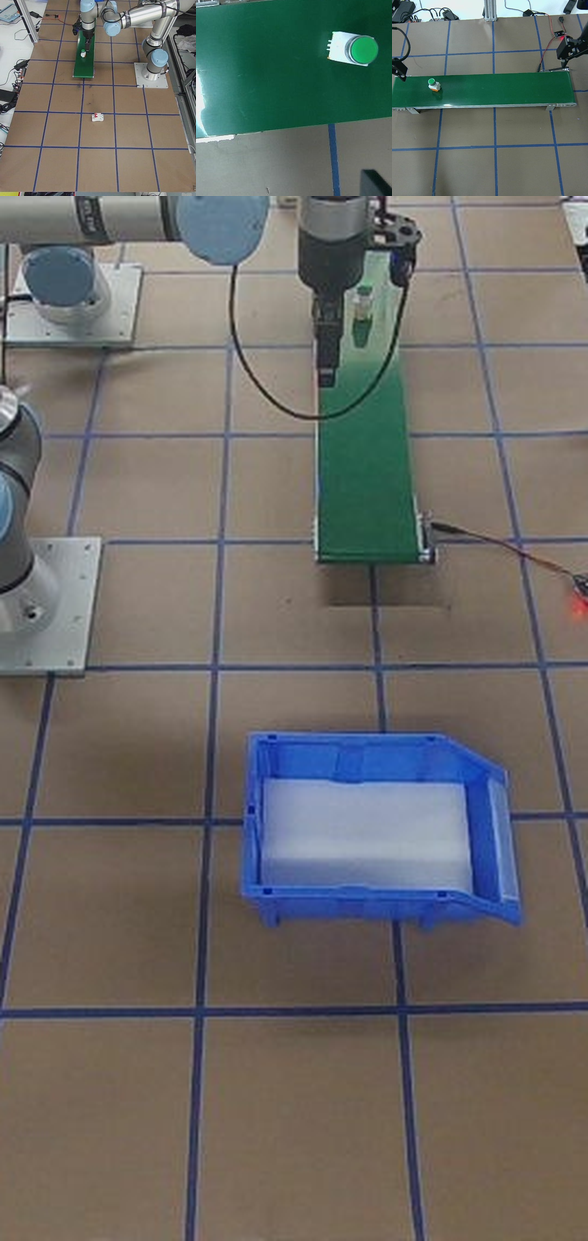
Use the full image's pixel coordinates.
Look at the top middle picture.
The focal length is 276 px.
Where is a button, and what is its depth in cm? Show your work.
Pixel: (354, 49)
Edge pixels: (351, 43), (376, 56)
Apparent span = √((376 - 351)² + (56 - 43)²) = 28 px
Actual span ≈ 2.7 cm
Depth = focal length × actual span / apparent span = 276 × 2.7 / 28 = 26.6 cm
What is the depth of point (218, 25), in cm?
31.1
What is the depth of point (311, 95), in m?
0.32
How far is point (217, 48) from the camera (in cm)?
31.5
